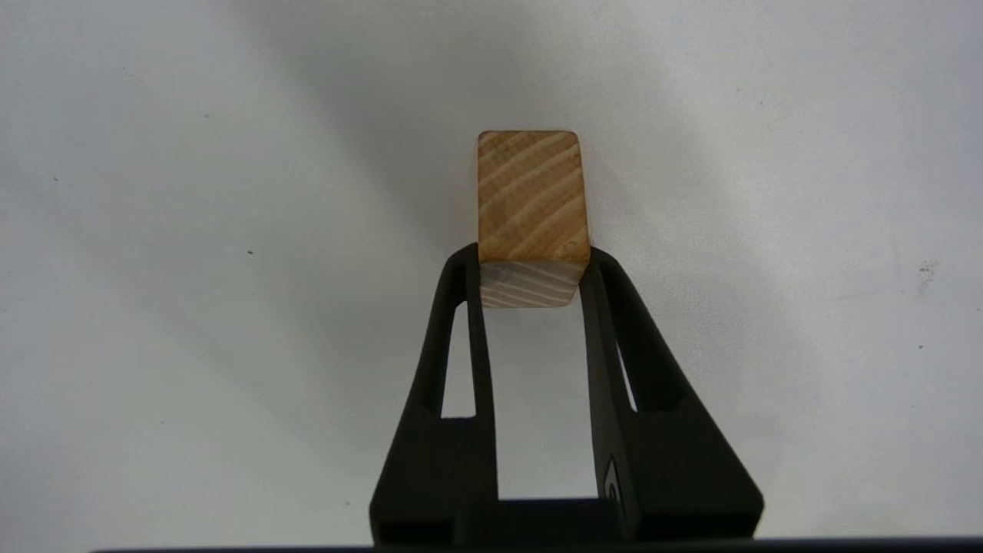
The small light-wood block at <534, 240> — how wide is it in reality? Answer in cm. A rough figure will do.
2

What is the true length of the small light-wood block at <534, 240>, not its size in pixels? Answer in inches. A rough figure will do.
2

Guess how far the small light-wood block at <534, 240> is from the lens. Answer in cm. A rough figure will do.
10

